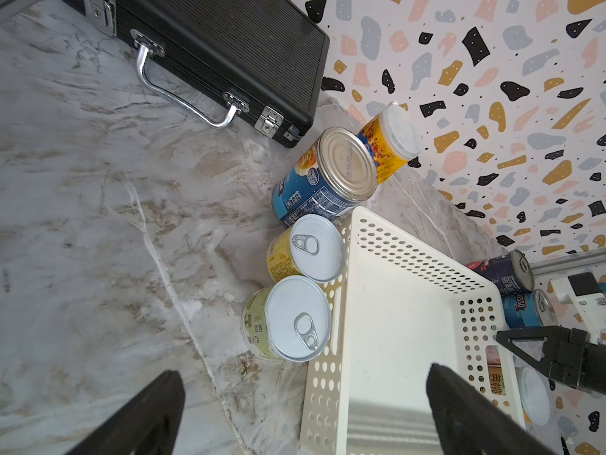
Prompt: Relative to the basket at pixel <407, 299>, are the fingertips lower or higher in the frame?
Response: lower

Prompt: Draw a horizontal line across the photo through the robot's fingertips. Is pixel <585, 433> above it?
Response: no

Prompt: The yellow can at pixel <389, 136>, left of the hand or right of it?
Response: right

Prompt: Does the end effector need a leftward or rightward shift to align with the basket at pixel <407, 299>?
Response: right

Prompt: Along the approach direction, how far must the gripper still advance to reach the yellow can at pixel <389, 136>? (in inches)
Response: 9.4 inches

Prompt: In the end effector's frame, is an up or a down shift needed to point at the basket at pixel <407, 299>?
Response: down

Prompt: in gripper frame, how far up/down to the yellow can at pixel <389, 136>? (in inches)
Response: up: 2.1 inches

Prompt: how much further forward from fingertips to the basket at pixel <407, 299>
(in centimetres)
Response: 27.8 centimetres

